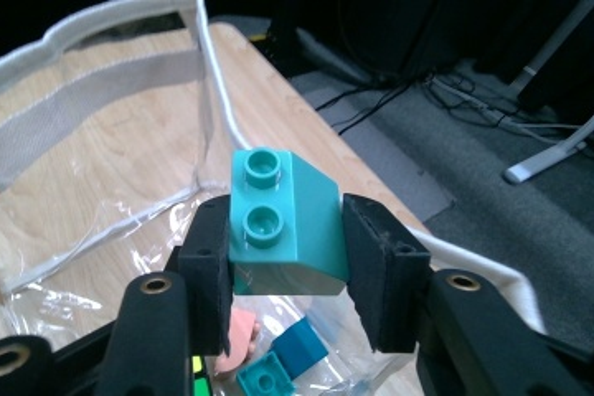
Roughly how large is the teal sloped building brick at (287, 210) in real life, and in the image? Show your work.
Real size: about 3.7 cm
Endpoints: (287, 150), (287, 294)
Size in the image = 294 - 150 = 144 px
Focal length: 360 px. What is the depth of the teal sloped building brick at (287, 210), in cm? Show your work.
Distance from the camera = focal length * real size / size in the image = 360 * 3.7 / 144 = 9.2 cm
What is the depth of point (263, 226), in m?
0.087
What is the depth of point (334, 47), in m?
1.533
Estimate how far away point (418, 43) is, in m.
1.355
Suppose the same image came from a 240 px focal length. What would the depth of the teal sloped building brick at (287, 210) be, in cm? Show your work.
Distance from the camera = focal length * real size / size in the image = 240 * 3.7 / 144 = 6.2 cm
